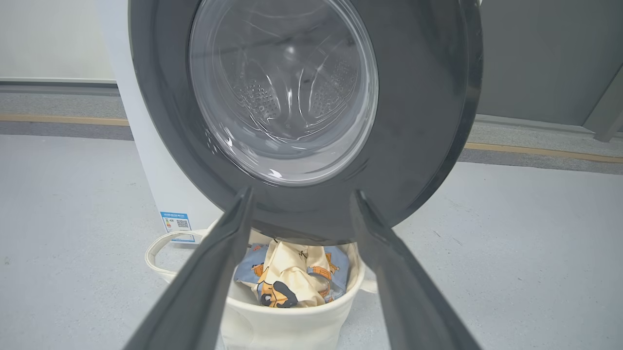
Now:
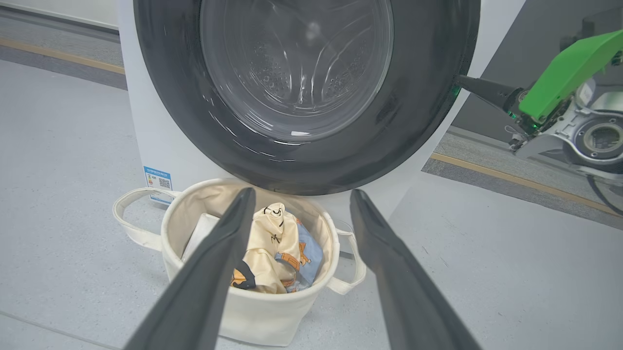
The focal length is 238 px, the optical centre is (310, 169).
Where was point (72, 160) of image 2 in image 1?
[84, 219]
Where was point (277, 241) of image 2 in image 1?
[305, 256]
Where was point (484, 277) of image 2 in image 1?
[497, 247]
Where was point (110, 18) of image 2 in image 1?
[92, 72]
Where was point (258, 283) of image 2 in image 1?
[299, 299]
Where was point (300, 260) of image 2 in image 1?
[330, 270]
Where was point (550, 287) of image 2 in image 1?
[560, 243]
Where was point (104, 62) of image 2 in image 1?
[92, 117]
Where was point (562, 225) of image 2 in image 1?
[558, 182]
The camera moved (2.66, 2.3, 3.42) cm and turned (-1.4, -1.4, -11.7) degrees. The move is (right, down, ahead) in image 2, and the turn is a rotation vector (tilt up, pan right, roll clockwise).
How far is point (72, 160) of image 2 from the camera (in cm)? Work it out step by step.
Match in image 1: (84, 219)
Lens distortion: too large to triangulate
Depth by eye: about 71.4 cm
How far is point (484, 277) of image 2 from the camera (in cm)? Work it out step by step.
Match in image 1: (497, 247)
Lens distortion: small
Without the rotation = (497, 247) rotated by (1.4, 1.4, 11.7) degrees = (485, 279)
Shift in y = 279 - 277 = 2 px, too small to triangulate
Depth by eye: about 75.2 cm
